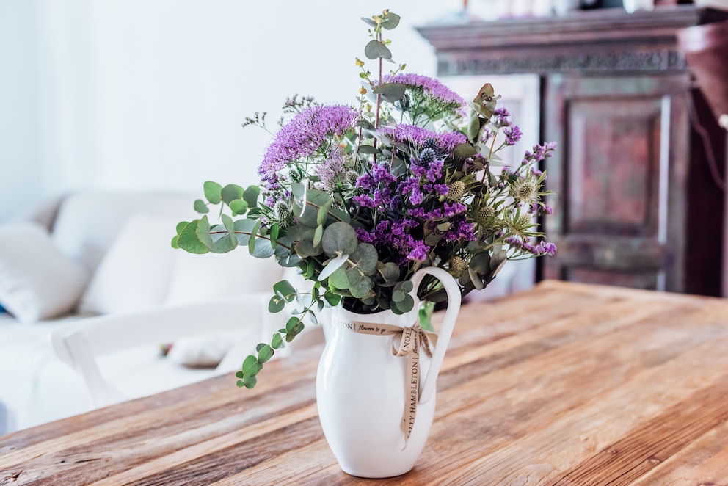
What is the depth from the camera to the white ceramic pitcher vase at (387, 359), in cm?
81.4
